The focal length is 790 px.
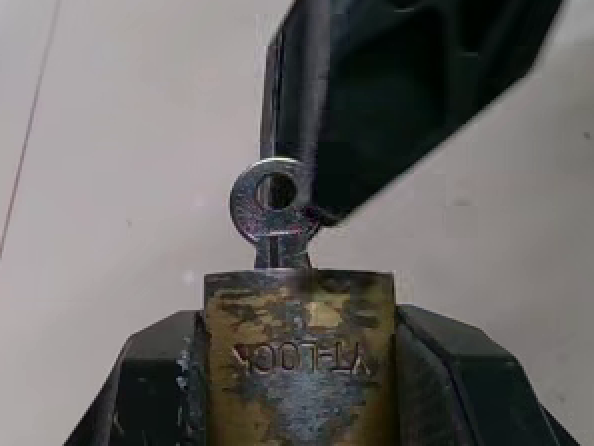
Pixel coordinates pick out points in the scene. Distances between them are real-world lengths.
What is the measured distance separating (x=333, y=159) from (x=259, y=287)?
0.02m

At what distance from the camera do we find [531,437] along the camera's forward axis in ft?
0.23

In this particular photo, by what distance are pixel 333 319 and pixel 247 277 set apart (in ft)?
0.04

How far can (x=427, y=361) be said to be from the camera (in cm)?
8.2

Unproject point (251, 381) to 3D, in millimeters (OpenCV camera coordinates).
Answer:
(-5, 19, 92)

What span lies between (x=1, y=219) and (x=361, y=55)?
1.022 ft

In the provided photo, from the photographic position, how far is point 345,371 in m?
0.09

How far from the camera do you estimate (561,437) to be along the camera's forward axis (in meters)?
0.07

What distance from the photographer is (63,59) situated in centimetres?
41.9

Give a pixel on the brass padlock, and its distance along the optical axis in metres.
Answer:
(301, 361), 0.093 metres

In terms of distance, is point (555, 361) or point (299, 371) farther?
point (555, 361)

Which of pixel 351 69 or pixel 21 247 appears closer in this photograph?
pixel 351 69

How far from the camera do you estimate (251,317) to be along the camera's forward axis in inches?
3.75

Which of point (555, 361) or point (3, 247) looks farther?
point (3, 247)

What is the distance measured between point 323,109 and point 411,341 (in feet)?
0.10

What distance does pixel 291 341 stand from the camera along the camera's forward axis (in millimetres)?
94

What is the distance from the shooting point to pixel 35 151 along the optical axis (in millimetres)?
382

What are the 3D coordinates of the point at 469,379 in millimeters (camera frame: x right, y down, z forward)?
(16, 15, 75)
